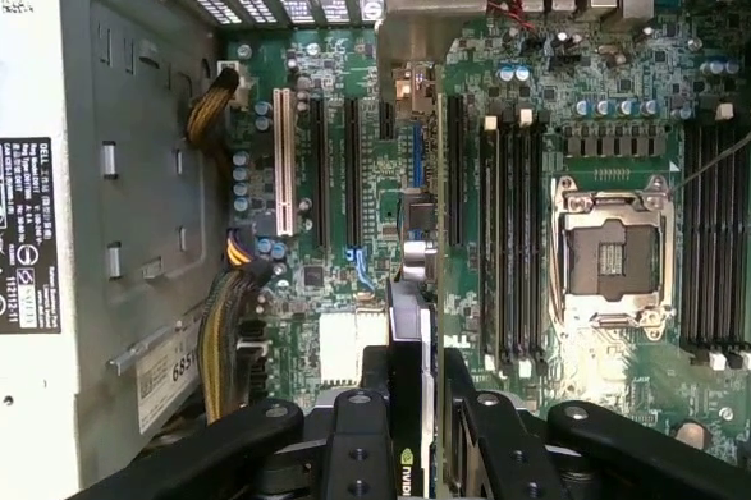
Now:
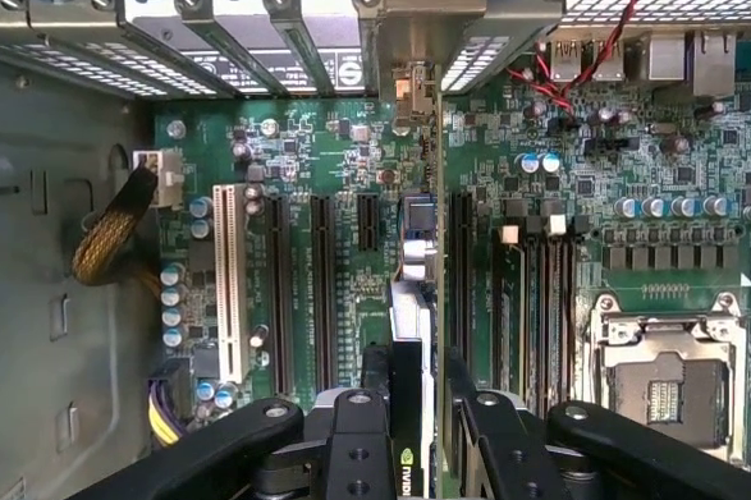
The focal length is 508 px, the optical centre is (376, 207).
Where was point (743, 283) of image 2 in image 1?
[672, 168]
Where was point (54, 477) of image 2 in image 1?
[174, 270]
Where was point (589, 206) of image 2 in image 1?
[552, 109]
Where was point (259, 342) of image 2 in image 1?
[305, 208]
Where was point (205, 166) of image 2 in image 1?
[265, 79]
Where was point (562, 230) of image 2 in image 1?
[530, 121]
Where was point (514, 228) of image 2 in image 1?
[494, 118]
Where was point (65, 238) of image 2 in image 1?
[180, 111]
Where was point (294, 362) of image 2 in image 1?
[331, 227]
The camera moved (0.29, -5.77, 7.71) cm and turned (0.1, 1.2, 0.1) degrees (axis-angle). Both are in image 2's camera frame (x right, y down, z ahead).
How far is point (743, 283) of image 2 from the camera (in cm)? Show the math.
In image 1: (672, 168)
Lens distortion: small
Without the rotation = (672, 168) rotated by (-0.1, -1.2, -0.1) degrees = (658, 169)
Disparity in y = 169 - 283 = -114 px
Pixels from centre = 169 - 207 = -38 px
Depth = (focal length * move down - pixels from centre * move ahead) / disparity = (508 * (-5.77) - (-38) * 7.71) / (-114) = (-2931.16 - (-292.98)) / (-114) = -2638.18 / (-114) = 23.1 cm
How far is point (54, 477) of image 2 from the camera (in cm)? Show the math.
In image 1: (174, 270)
Lens distortion: small
Without the rotation = (174, 270) rotated by (-0.1, -1.2, -0.1) degrees = (162, 272)
Disparity in y = 272 - 477 = -205 px
Pixels from centre = 272 - 207 = 65 px
Depth = (focal length * move down - pixels from centre * move ahead) / disparity = (508 * (-5.77) - 65 * 7.71) / (-205) = (-2931.16 - 501.15) / (-205) = -3432.31 / (-205) = 16.7 cm
